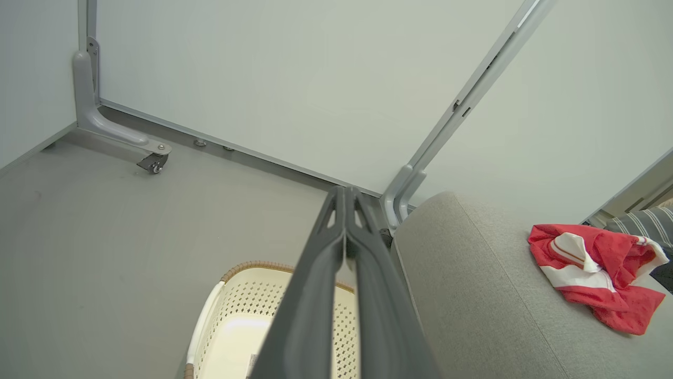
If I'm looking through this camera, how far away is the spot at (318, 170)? 91.1 cm
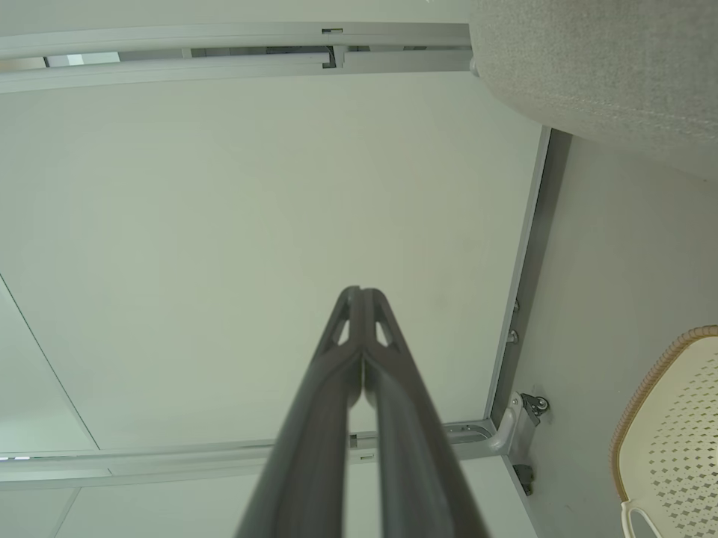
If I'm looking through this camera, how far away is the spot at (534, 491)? 99.6 cm
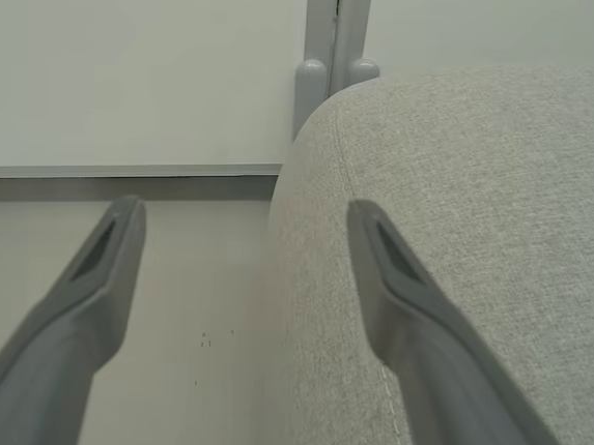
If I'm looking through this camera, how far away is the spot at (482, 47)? 65.1 cm
